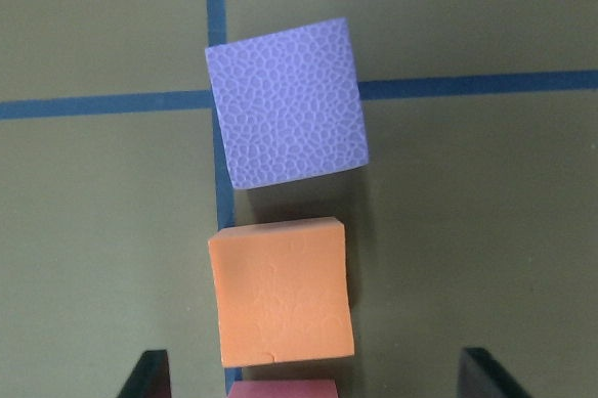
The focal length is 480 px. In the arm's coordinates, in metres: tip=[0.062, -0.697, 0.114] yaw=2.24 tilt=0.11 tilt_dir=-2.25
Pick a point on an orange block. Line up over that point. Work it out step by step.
Orange block: pixel (278, 271)
Where the gripper would land: (310, 317)
Gap right in the image ~ -0.014 m
Gap up in the image ~ 0.021 m
Image right, in the arm's axes = (cos(yaw), sin(yaw)) = (cos(2.24), sin(2.24)) = (-0.620, 0.784)
Image up, in the arm's axes = (-sin(yaw), cos(yaw)) = (-0.784, -0.620)
Move = gap right * image right + gap up * image up = -0.014 * (-0.620, 0.784) + 0.021 * (-0.784, -0.620) = (-0.008, -0.024) m
Goal = tip + move = (0.062, -0.697) + (-0.008, -0.024) = (0.054, -0.721) m
Length of the move = sqrt((-0.008)**2 + (-0.024)**2) = 0.025 m
Lined up before the move (within 0.02 m)? 0.025 >= 0.02, so no
